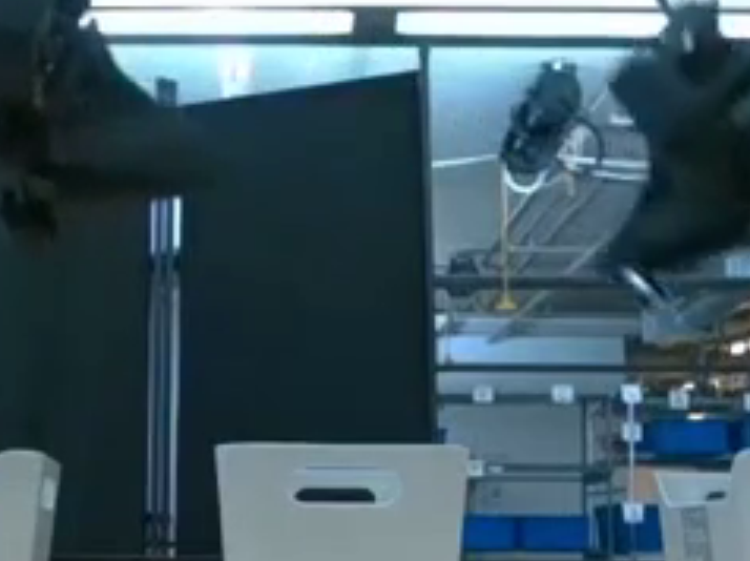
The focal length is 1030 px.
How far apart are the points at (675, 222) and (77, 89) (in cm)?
32.1
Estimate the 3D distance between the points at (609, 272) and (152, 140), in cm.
28.8
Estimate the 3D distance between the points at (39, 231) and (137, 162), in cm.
8.7
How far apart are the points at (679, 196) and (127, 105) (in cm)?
30.4
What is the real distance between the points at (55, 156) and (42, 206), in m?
0.110
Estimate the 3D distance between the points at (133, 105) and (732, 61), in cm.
32.0
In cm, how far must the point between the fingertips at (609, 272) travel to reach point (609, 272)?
1.3
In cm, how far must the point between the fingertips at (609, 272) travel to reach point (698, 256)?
4.8
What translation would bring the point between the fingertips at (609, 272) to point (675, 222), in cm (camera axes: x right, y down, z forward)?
1.7, -1.9, -5.3
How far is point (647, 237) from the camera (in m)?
0.562
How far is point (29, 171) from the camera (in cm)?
47.1
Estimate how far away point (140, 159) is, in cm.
44.1
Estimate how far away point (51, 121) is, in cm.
40.9
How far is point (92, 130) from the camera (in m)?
0.427
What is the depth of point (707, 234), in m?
0.570
